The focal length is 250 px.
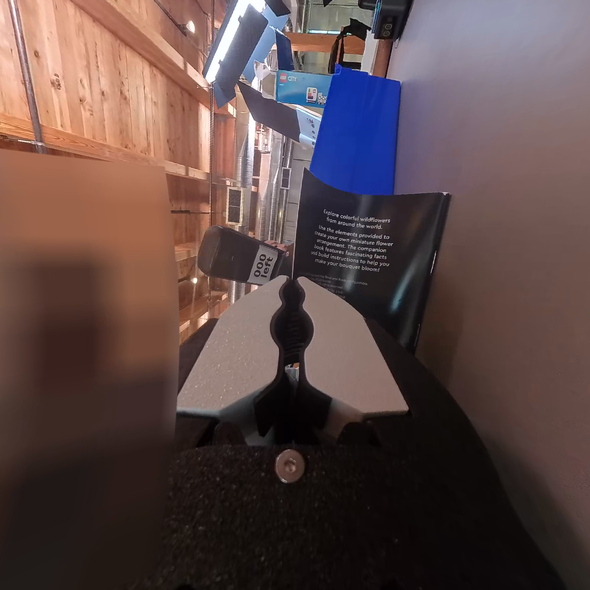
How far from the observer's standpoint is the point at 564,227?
0.223 feet

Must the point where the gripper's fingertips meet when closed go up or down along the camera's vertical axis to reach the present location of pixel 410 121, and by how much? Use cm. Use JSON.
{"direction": "up", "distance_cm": 18.3}

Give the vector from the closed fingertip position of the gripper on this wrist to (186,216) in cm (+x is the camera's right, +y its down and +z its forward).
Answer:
(-196.4, -141.8, 433.5)

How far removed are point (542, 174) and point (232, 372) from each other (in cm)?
11.5

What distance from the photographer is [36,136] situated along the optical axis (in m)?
1.73

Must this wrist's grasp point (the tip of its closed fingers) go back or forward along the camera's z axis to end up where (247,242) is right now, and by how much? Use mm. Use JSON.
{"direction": "forward", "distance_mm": 82}

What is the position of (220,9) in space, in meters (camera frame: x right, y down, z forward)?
(-1.145, -4.407, 3.819)

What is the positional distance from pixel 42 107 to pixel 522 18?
344.7cm

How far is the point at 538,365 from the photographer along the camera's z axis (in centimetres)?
6.8

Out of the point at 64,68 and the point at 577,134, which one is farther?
the point at 64,68

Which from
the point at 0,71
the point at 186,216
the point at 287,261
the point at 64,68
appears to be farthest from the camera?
the point at 186,216

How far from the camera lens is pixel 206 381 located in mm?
71

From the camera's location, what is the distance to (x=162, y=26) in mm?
3212

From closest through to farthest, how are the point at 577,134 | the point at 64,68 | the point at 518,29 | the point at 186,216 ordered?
the point at 577,134
the point at 518,29
the point at 64,68
the point at 186,216

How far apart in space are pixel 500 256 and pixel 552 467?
66 mm

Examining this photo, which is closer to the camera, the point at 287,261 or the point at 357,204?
the point at 357,204

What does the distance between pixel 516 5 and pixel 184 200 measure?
4.91 metres

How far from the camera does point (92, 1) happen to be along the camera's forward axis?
7.187 ft

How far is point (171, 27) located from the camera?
11.046 feet

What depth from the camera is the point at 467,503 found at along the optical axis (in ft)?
0.16

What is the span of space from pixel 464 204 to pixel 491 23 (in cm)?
9.9

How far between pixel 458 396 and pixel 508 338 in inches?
1.37

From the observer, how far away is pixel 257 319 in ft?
0.31

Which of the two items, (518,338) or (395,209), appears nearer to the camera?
(518,338)

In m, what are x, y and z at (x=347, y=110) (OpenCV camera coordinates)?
(0.071, -0.251, 0.337)

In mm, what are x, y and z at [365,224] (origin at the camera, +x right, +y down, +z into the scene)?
(41, -41, 145)

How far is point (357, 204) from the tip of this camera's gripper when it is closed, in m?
0.06
